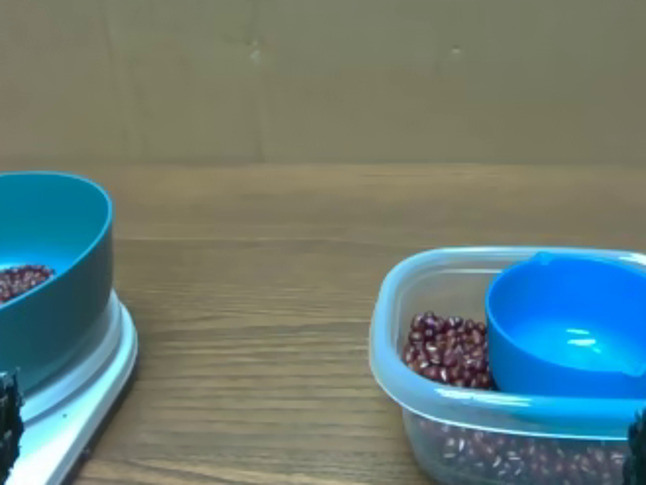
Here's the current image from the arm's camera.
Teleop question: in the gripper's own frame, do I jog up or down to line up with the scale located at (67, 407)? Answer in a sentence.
In the end effector's frame, the vertical direction toward the scale located at (67, 407) is down.
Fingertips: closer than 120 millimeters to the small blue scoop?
no
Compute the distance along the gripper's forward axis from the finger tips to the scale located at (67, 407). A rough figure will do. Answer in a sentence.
The along-axis distance from the fingertips to the scale works out to 174 millimeters.
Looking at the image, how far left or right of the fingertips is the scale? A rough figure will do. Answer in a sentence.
I need to move sideways to line up with the scale, and the move is 138 millimeters to the left.
